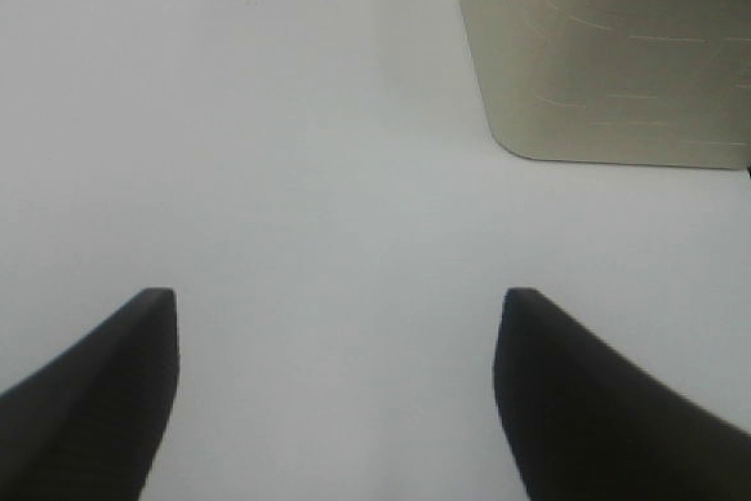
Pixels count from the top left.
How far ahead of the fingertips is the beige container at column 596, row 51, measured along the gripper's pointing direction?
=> Approximately 299 mm.
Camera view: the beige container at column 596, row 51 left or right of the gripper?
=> Right.
